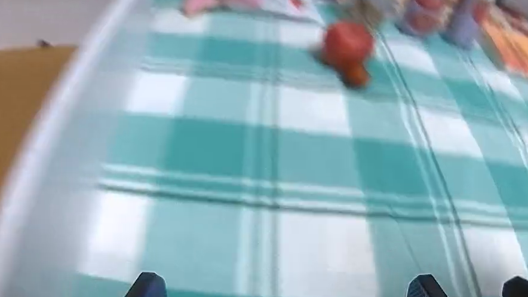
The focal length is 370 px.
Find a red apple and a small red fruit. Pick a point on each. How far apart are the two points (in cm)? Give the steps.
Red apple: pixel (347, 42), depth ≈ 42.1 cm
Small red fruit: pixel (353, 74), depth ≈ 42.1 cm
Offset across the image ≈ 4.3 cm
Depth offset = 42.1 - 42.1 = 0.0 cm
Straight-line distance = √(offset across the image² + depth offset²) = √(4.3² + 0.0²) = 4.3 cm
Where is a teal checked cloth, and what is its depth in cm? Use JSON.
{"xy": [289, 204], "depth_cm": 30.3}
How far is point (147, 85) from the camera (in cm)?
37.5
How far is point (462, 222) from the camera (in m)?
0.321
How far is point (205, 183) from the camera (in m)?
0.302
